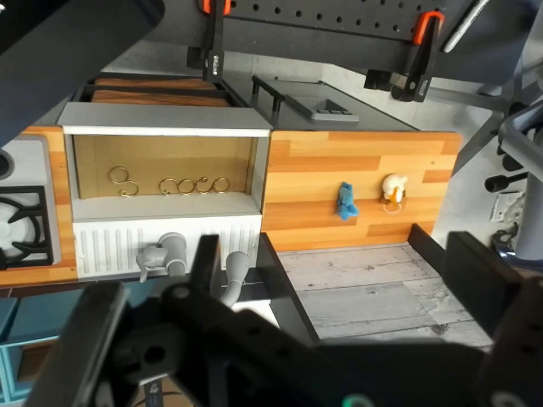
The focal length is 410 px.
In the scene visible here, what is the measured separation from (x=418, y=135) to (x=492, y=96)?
0.96 m

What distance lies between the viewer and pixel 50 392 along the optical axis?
3.08 inches

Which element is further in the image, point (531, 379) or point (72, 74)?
point (72, 74)

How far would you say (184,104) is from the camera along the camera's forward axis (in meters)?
0.90

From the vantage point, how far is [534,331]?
90mm

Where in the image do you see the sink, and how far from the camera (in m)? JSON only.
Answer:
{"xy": [164, 152], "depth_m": 0.747}

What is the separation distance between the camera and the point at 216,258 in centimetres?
13.7

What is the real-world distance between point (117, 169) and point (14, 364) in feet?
1.11

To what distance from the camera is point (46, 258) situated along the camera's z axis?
677 mm

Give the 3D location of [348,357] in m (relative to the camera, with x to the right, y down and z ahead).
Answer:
(0.016, 0.033, 0.088)

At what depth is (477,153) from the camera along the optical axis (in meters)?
1.69

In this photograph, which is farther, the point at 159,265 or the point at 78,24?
the point at 159,265

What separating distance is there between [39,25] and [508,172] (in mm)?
1961

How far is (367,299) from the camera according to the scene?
2.494 ft

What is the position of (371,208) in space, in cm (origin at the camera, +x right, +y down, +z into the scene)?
(20.1, 1.0, 83.4)

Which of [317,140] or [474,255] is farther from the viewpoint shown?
[317,140]

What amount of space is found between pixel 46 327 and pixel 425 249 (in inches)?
28.59

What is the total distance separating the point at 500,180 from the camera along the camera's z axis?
1.63m
